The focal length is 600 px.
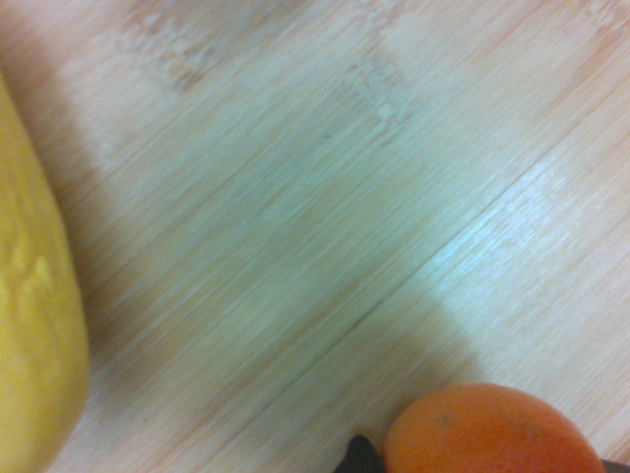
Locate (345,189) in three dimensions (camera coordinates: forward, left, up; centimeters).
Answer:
(14.7, -0.7, 1.0)

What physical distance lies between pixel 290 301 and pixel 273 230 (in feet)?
0.060

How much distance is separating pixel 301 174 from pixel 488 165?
0.160 ft

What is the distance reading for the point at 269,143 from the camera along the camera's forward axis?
14.2cm

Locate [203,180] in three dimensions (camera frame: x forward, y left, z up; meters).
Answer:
(0.140, 0.026, 0.012)

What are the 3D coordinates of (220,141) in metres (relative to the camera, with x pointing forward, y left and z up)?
(0.140, 0.022, 0.021)

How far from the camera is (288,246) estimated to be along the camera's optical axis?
146 mm

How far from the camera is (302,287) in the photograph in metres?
0.148

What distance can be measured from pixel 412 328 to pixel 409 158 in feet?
0.143

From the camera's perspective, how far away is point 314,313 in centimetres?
14.9

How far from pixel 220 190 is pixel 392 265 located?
0.047 m

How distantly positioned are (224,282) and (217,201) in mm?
20

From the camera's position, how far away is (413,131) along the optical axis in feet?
0.489

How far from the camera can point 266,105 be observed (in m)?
0.141

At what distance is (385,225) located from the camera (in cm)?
15.0

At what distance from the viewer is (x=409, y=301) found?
153 millimetres

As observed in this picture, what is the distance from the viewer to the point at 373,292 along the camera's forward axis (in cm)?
15.1

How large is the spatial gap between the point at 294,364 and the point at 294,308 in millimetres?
14
